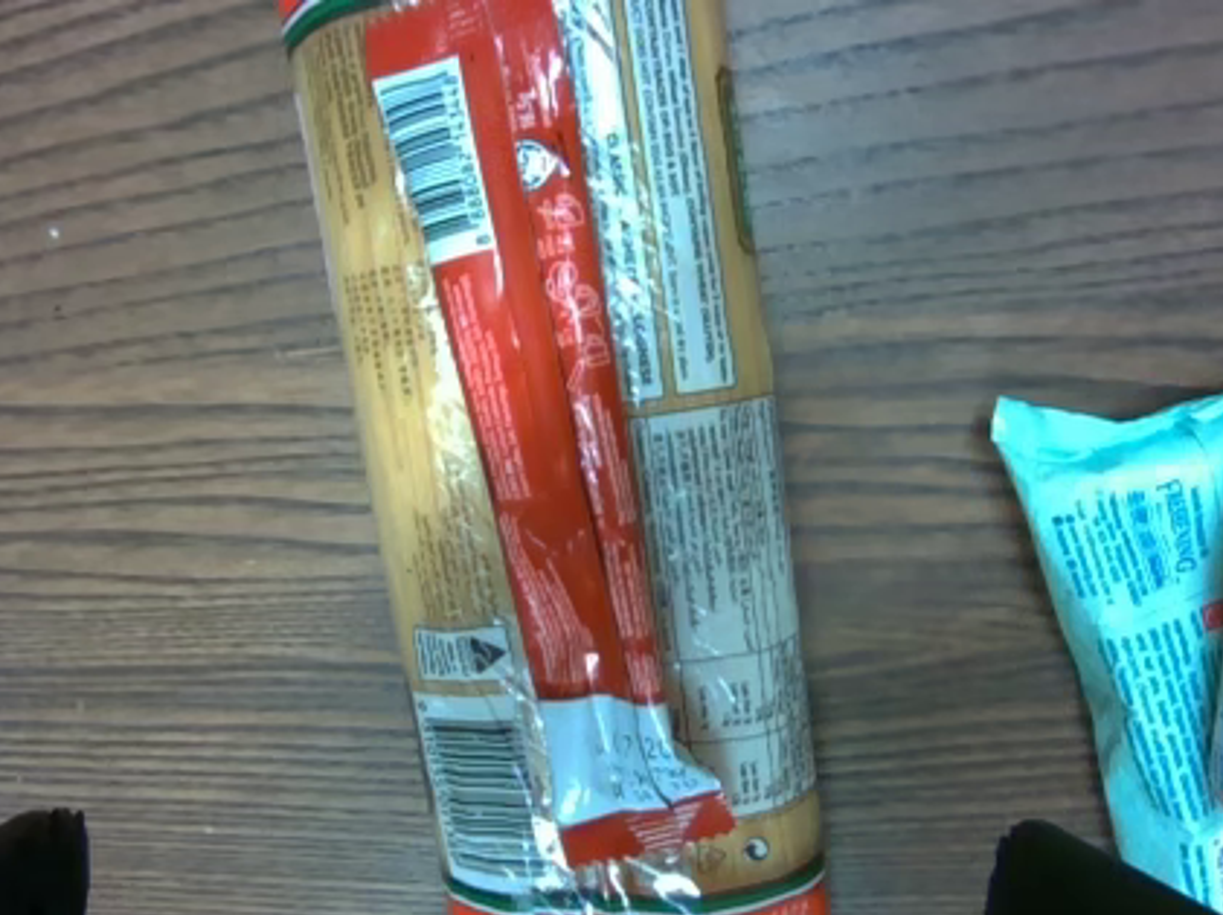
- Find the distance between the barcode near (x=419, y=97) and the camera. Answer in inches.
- around 6.3 inches
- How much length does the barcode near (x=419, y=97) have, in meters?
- around 0.033 meters
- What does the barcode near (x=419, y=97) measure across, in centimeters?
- around 1.4 centimeters
